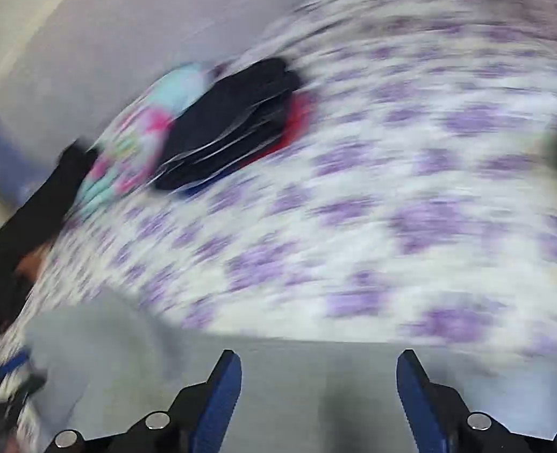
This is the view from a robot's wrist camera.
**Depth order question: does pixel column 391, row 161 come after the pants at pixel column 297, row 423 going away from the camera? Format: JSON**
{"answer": true}

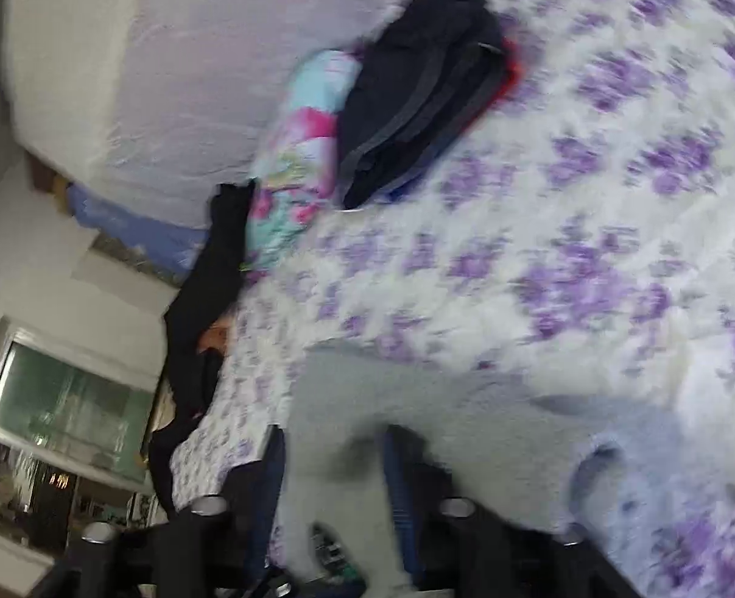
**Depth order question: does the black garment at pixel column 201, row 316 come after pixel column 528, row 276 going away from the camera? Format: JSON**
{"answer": true}

